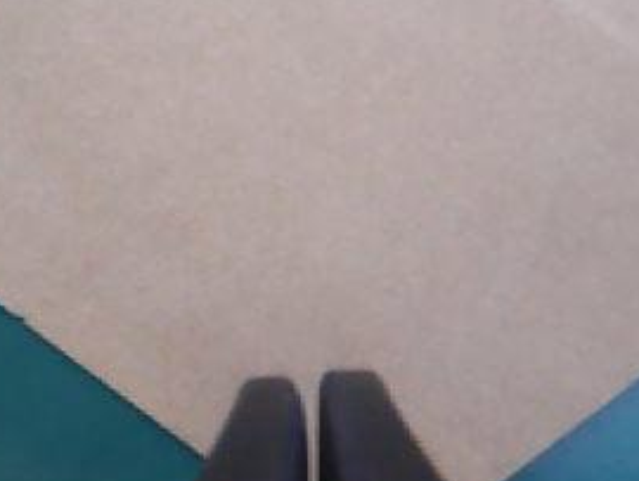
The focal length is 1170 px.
Q: What is the direct line distance between point (95,396) and point (39,181)? Report lengths in cm. Round it. Say it as you would aloud.
A: Four centimetres
Q: What's the distance between point (330,444) and point (223,451)? Report lengths in cm. Round it. Say it as you would aloud.
A: One centimetre
Q: distance from camera to point (39,181)? Report lengths in cm. Round it. Say it as you would aloud.
A: Nineteen centimetres
Q: How far into the scene is point (330,444), counting from the camera? Report lengths in cm. Round it. Say it as you would aloud.
A: Ten centimetres
Q: How much further away from here is point (95,396) than point (270,439)? Report lengths in cm. Round it. Say it as you would aloud.
A: Nine centimetres
Q: distance from camera to point (223,451)? Report lengths in cm. Round it. Say it as you would aloud.
A: Ten centimetres
